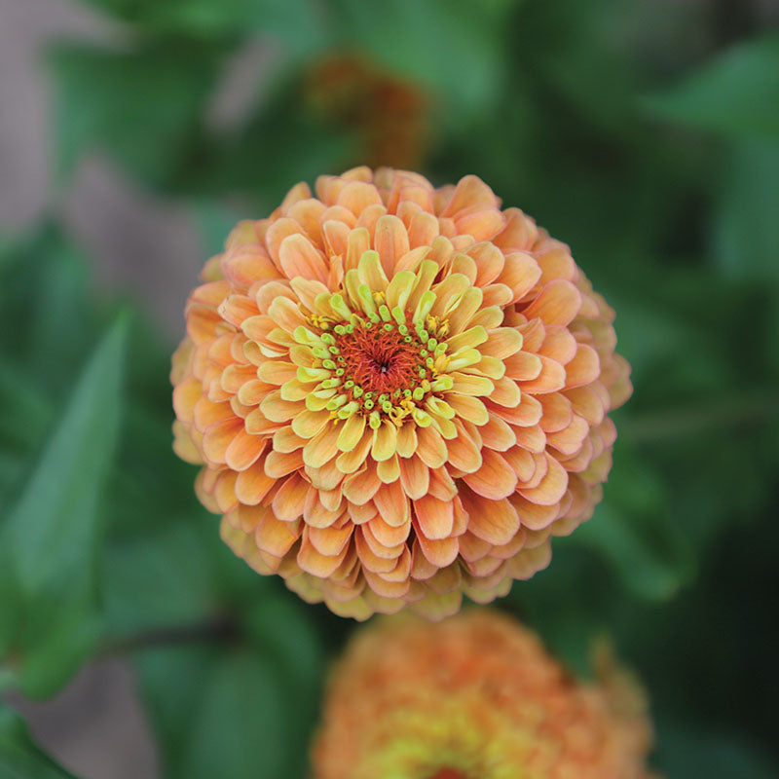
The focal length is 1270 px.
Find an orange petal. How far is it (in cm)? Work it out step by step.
Location: (390, 241)
Edges: (389, 214), (390, 278)
Span in the image = sqrt((390 - 389)**2 + (278 - 214)**2) = 64 px
Physical span ~ 1.0 cm
Distance = focal length * physical span / span in the image = 1270 * 1.0 / 64 = 19.8 cm
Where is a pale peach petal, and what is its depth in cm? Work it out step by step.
Location: (491, 518)
Edges: (461, 496), (513, 536)
Span in the image = sqrt((513 - 461)**2 + (536 - 496)**2) = 66 px
Physical span ~ 1.0 cm
Distance = focal length * physical span / span in the image = 1270 * 1.0 / 66 = 19.2 cm
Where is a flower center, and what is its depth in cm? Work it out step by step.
Location: (383, 364)
Edges: (321, 362), (441, 365)
Span in the image = sqrt((441 - 321)**2 + (365 - 362)**2) = 120 px
Physical span ~ 1.9 cm
Distance = focal length * physical span / span in the image = 1270 * 1.9 / 120 = 20.1 cm
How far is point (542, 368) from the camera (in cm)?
19.7
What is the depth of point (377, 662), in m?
0.283
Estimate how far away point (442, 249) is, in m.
0.200
